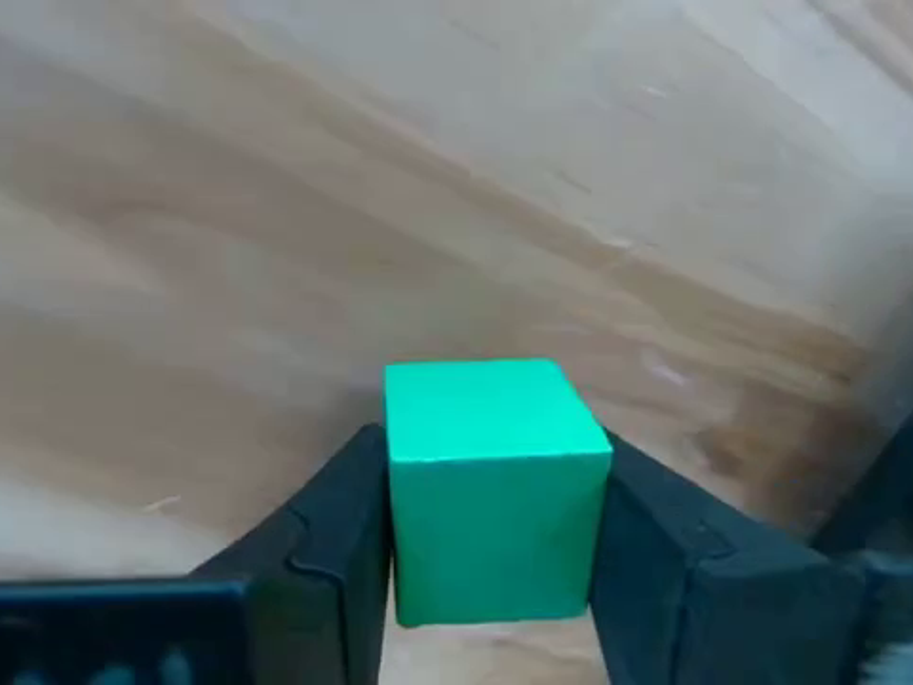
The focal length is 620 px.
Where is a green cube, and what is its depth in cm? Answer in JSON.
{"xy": [499, 448], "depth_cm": 8.4}
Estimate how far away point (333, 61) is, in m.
0.096
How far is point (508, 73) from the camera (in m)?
0.102
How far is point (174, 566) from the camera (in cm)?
12.5
